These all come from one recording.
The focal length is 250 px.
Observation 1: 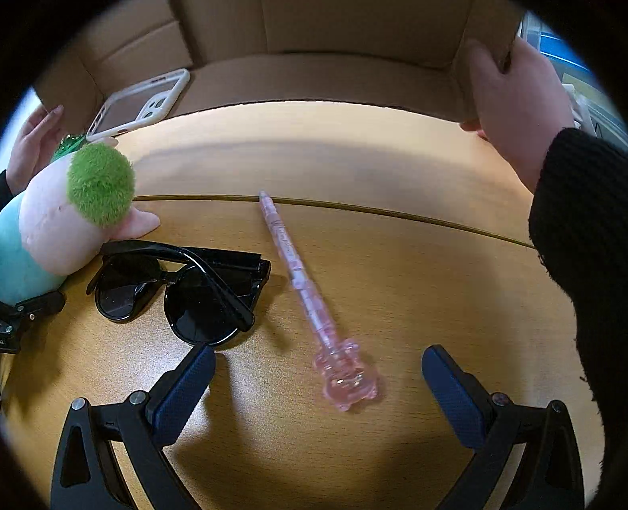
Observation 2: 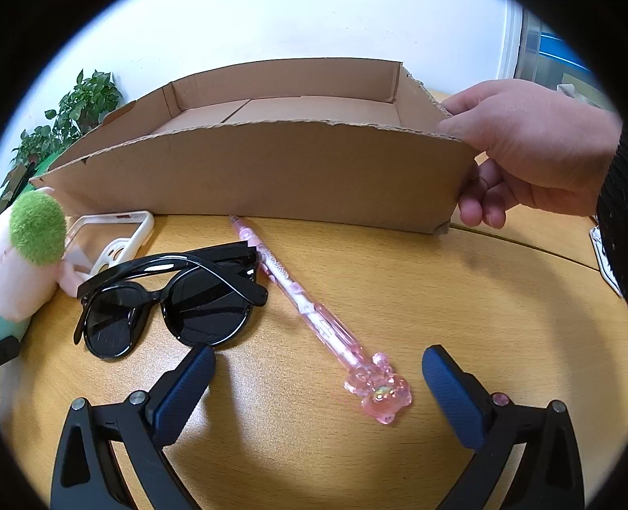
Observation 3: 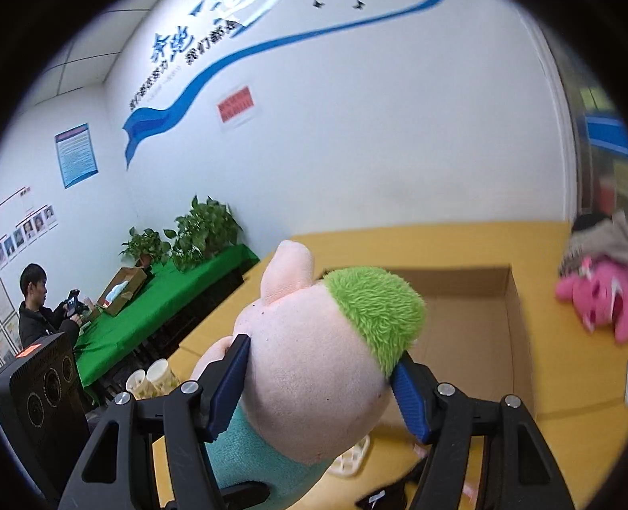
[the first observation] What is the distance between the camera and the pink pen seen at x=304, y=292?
12.7 cm.
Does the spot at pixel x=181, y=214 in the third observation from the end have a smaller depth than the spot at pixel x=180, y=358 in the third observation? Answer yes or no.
Yes.
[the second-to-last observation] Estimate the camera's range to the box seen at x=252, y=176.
13.5 cm.
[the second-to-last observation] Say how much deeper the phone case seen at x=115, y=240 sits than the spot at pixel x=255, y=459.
7.8 cm.
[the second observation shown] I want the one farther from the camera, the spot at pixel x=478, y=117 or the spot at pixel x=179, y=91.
The spot at pixel x=179, y=91.
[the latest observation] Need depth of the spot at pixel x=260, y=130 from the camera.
104.5 cm.
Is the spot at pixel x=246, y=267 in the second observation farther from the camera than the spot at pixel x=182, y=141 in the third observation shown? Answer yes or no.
No.
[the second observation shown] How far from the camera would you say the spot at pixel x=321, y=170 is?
12.6 cm.
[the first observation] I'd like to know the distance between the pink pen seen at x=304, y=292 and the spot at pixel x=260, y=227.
5.9 cm.
